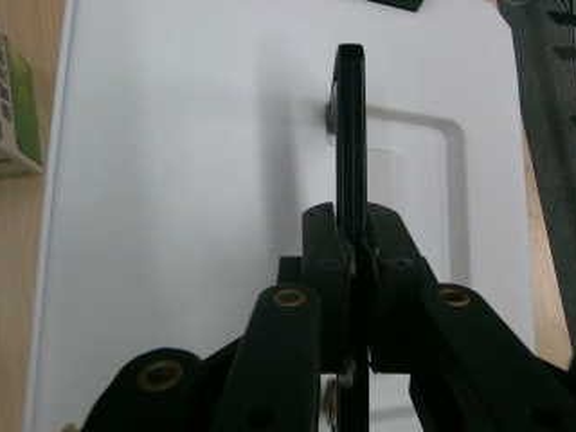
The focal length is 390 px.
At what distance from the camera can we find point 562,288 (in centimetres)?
120.9

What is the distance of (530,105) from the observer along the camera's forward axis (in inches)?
50.02

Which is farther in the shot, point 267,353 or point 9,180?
point 9,180

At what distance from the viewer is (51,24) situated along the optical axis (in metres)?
0.32

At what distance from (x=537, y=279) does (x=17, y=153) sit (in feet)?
1.55

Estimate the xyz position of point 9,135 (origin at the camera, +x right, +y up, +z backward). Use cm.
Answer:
(-17.1, 4.9, -25.3)

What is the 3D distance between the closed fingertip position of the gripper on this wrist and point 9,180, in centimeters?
28.8

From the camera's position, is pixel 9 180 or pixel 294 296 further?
pixel 9 180

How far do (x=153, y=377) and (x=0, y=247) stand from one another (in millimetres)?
295

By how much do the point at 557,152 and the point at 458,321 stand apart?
1.53 meters

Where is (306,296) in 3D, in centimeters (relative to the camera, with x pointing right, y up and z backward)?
(0.4, -1.5, -7.2)

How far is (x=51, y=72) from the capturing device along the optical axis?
12.35 inches

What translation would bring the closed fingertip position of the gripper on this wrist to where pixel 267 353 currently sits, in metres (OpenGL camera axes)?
(-0.020, -0.014, 0.053)

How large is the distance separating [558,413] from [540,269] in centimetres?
43.0

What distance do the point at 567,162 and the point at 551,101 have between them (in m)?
0.22

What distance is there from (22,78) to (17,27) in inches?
2.19

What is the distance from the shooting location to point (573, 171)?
1284 mm

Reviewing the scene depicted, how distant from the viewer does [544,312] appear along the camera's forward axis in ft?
1.30

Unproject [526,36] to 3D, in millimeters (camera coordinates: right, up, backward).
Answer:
(835, 628, -1303)

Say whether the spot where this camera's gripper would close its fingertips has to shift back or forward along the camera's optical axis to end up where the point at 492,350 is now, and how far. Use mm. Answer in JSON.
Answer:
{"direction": "back", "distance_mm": 55}

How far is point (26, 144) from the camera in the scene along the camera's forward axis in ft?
0.91

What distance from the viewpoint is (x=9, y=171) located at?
285 millimetres

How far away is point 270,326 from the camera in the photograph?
0.210 ft
